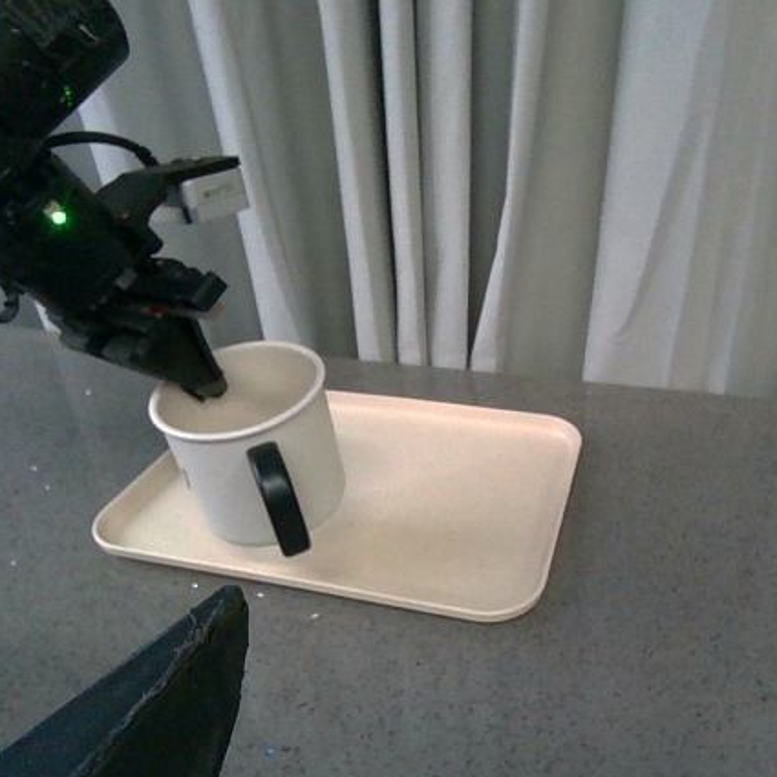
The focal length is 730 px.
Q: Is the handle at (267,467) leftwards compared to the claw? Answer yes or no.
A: Yes.
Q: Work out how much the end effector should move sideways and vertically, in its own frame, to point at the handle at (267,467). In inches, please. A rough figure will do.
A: Go 5 inches to the left and 5 inches down.
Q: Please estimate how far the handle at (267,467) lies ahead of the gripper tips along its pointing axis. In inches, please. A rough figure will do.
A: 10 inches ahead.
